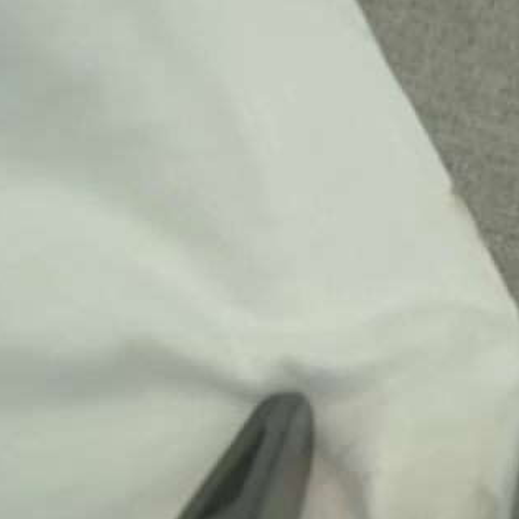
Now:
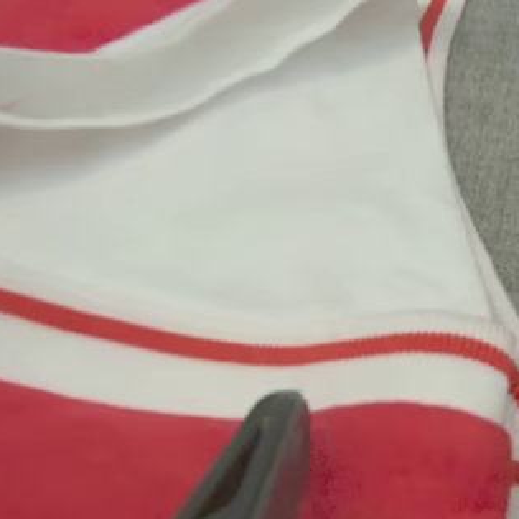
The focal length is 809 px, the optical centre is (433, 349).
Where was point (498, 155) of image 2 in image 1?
out of view
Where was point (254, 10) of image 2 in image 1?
out of view
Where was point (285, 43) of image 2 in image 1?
out of view
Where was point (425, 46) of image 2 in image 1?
out of view
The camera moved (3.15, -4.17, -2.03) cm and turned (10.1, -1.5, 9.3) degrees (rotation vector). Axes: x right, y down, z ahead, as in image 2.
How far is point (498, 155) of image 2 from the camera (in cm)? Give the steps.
In image 1: out of view, so can't triangulate
Depth ~ 16.3 cm
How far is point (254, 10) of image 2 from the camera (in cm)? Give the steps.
In image 1: out of view, so can't triangulate
Depth ~ 16.8 cm
